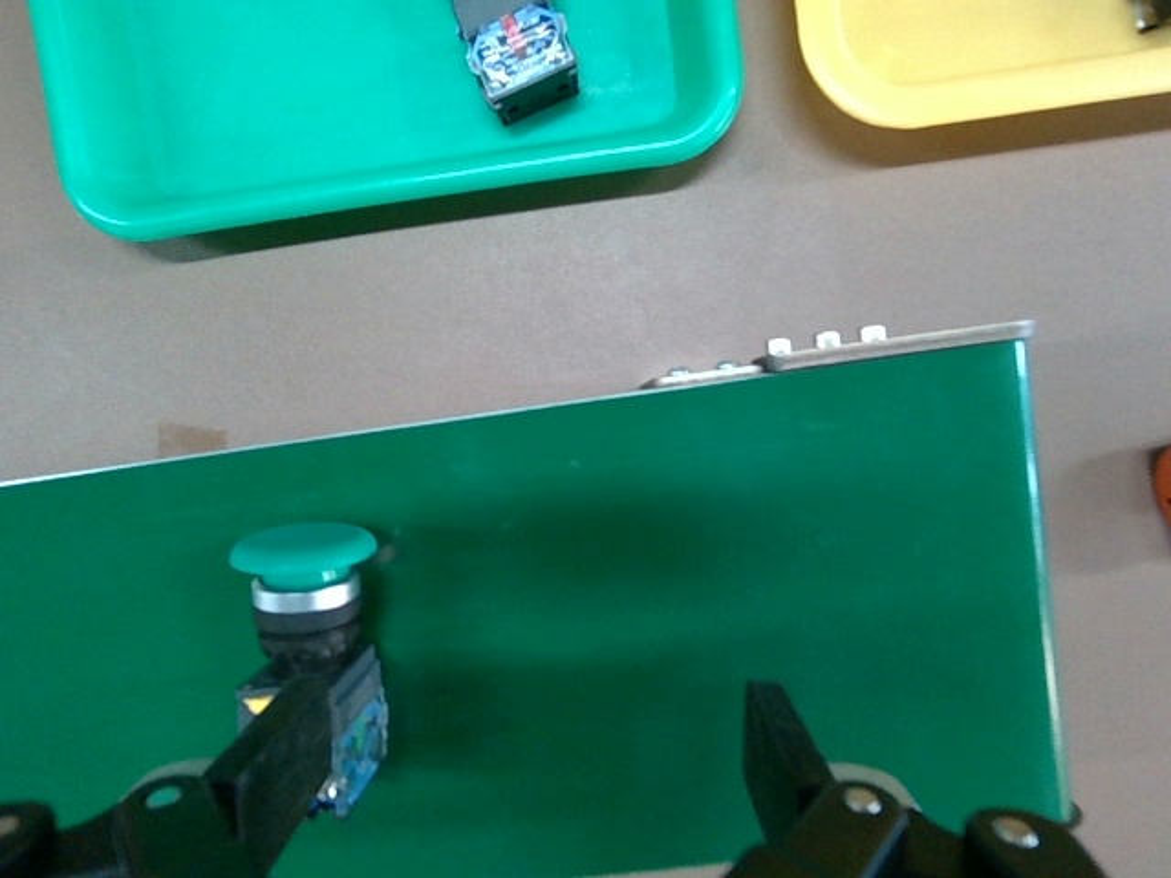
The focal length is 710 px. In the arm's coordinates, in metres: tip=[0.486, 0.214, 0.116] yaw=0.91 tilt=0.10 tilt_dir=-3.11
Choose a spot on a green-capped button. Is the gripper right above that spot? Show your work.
Green-capped button: pixel (299, 556)
Where the gripper would land: (564, 630)
Error right in the image ≈ -0.075 m
Error up in the image ≈ 0.027 m
Image right, in the arm's axes = (cos(yaw), sin(yaw)) = (cos(0.91), sin(0.91)) = (0.614, 0.790)
Image up, in the arm's axes = (-sin(yaw), cos(yaw)) = (-0.790, 0.614)
Move = error right * image right + error up * image up = -0.075 * (0.614, 0.790) + 0.027 * (-0.790, 0.614) = (-0.067, -0.043) m
New position = tip + move = (0.486, 0.214) + (-0.067, -0.043) = (0.419, 0.171) m
Distance to move = sqrt((-0.067)^2 + (-0.043)^2) = 0.080 m
Lined up (within 0.02 m)? 0.080 >= 0.02, so no
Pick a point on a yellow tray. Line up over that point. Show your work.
Yellow tray: pixel (897, 63)
Where the gripper would land: (564, 630)
Error right in the image ≈ 0.123 m
Error up in the image ≈ 0.197 m
Image right, in the arm's axes = (cos(yaw), sin(yaw)) = (cos(0.91), sin(0.91)) = (0.614, 0.790)
Image up, in the arm's axes = (-sin(yaw), cos(yaw)) = (-0.790, 0.614)
Move = error right * image right + error up * image up = 0.123 * (0.614, 0.790) + 0.197 * (-0.790, 0.614) = (-0.080, 0.218) m
New position = tip + move = (0.486, 0.214) + (-0.080, 0.218) = (0.406, 0.432) m
Distance to move = sqrt((-0.080)^2 + 0.218^2) = 0.232 m
Already lined up (within 0.02 m)? 0.232 >= 0.02, so no
